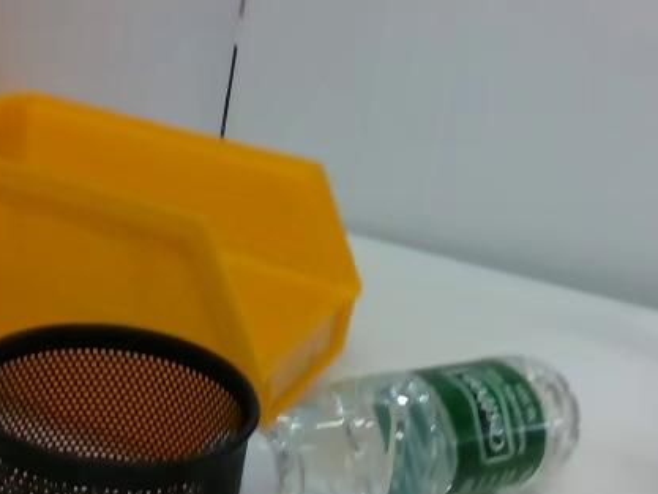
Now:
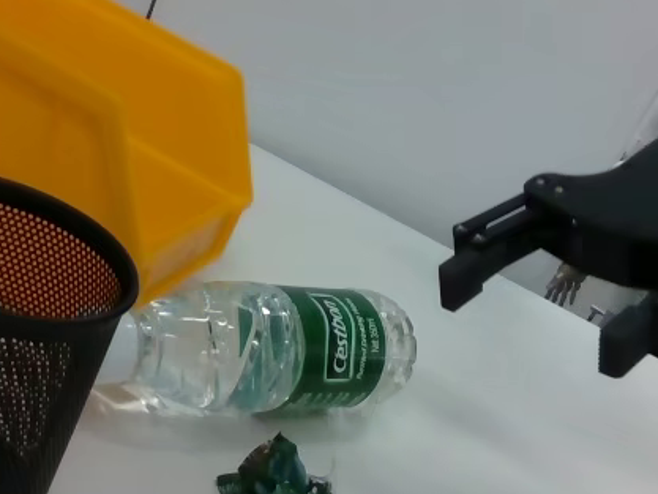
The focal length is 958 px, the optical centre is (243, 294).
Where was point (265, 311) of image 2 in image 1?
[402, 400]
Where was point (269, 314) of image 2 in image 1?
[407, 403]
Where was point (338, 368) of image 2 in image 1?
[496, 446]
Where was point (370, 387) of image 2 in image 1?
[536, 459]
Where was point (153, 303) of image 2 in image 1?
[281, 417]
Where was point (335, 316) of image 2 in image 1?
[478, 391]
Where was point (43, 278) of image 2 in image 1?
[162, 416]
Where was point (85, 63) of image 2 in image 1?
[167, 193]
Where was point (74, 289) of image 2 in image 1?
[196, 421]
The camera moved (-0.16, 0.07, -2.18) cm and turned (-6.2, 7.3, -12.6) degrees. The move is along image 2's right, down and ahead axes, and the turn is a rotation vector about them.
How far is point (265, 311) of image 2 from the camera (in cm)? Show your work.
Match in image 1: (402, 400)
Lens distortion: small
With the camera's turn undone = (402, 400) rotated by (6.2, -7.3, 12.6) degrees = (264, 314)
Shift in y = 314 - 311 = 3 px, too small to triangulate
Depth ≈ 42.8 cm
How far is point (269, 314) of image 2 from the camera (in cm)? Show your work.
Match in image 1: (407, 403)
Lens distortion: small
With the camera's turn undone = (407, 403) rotated by (6.2, -7.3, 12.6) degrees = (268, 318)
Shift in y = 318 - 314 = 4 px, too small to triangulate
Depth ≈ 42.7 cm
